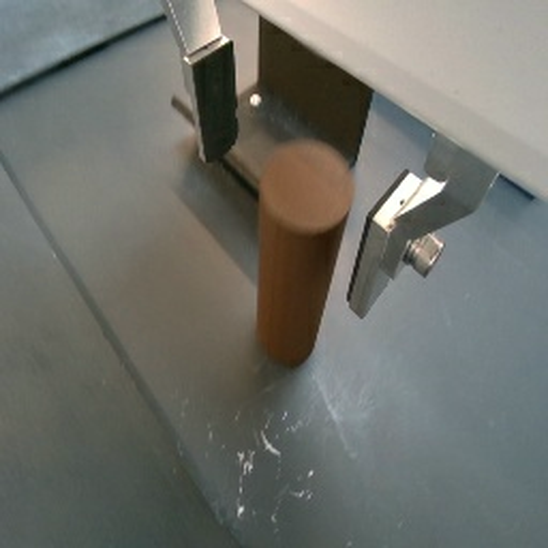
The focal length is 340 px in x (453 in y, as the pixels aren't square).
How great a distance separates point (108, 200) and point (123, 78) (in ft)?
0.423

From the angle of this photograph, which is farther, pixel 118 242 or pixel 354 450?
pixel 118 242

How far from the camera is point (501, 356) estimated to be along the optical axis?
0.721 feet

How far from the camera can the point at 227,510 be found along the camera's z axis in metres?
0.176

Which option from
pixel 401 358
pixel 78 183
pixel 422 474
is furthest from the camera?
pixel 78 183

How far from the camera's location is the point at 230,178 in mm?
281

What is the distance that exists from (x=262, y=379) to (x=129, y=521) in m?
0.092

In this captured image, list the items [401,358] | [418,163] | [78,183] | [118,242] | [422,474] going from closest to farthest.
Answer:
[422,474] < [401,358] < [118,242] < [78,183] < [418,163]

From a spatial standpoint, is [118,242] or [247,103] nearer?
[118,242]

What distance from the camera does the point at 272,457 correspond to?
0.188 meters

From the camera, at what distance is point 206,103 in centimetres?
13.8

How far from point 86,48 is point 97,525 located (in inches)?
14.07

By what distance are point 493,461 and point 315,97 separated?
237mm

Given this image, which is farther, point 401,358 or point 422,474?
point 401,358

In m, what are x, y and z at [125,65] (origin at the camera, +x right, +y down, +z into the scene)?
(-0.150, -0.164, 0.347)

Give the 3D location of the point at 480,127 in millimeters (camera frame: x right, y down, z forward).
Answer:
(40, -21, 63)

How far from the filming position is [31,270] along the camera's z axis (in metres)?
0.204

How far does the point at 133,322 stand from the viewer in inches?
8.71

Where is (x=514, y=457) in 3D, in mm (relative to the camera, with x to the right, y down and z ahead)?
(144, 80, 193)

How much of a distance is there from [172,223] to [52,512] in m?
0.165

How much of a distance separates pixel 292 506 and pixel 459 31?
0.174 meters

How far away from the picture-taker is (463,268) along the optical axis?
0.819 feet

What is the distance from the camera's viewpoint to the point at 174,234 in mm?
254
